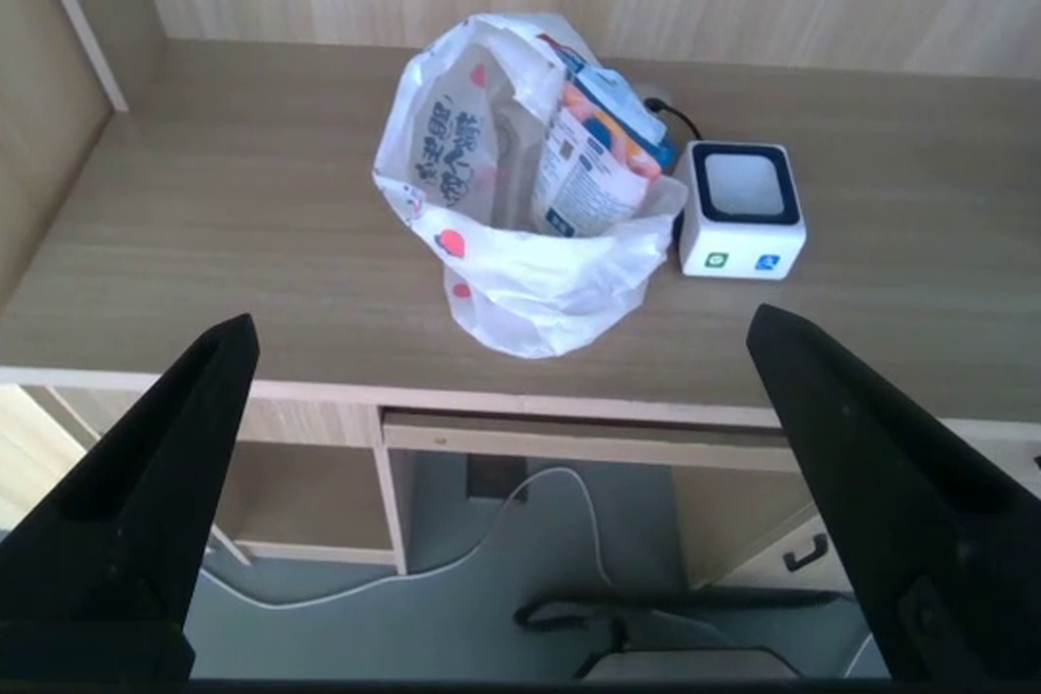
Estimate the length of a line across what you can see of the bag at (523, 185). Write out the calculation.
Physical size ≈ 27.4 cm
Opposite edges: (427, 48), (617, 320)
Apparent size = sqrt((617 - 427)^2 + (320 - 48)^2) = 332 px
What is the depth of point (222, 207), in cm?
60.6
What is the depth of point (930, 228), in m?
0.612
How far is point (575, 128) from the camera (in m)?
0.530
